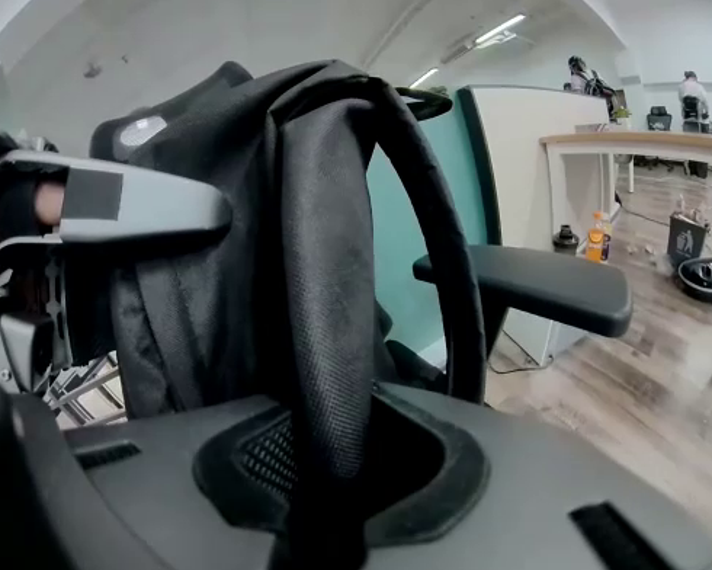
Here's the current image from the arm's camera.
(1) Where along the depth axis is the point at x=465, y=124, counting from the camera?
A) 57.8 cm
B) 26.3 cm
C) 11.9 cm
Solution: A
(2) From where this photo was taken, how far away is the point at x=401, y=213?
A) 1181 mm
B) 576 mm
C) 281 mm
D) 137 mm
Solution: B
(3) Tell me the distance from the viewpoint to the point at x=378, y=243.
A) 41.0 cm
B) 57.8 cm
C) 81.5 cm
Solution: B
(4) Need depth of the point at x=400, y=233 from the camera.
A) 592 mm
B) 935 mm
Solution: A
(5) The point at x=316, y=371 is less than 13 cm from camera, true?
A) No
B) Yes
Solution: B
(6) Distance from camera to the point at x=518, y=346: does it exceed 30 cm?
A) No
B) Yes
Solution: B
